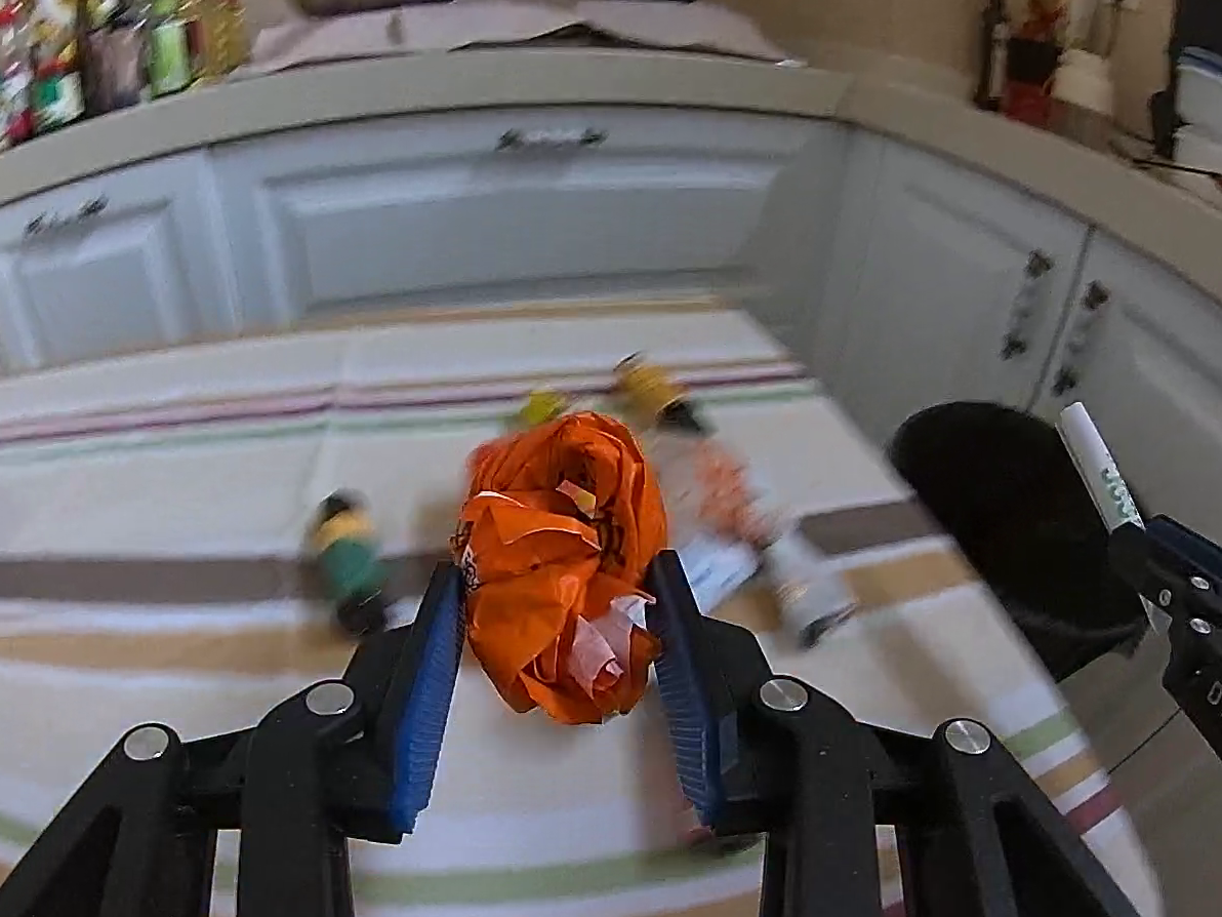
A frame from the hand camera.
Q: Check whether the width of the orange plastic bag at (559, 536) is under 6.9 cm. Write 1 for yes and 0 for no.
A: 1
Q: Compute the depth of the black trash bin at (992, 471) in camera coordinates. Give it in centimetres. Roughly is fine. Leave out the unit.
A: 49
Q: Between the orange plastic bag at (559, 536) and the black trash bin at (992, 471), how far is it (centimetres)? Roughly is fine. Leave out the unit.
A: 56
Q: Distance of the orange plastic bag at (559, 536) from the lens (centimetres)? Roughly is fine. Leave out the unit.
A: 11
